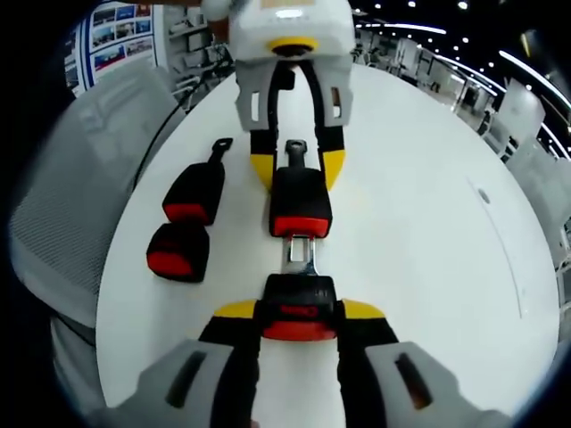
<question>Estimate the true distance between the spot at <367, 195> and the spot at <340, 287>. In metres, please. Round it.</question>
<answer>0.11m</answer>
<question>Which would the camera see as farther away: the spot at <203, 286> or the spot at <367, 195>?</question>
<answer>the spot at <367, 195></answer>
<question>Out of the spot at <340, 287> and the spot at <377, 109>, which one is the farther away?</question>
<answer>the spot at <377, 109></answer>
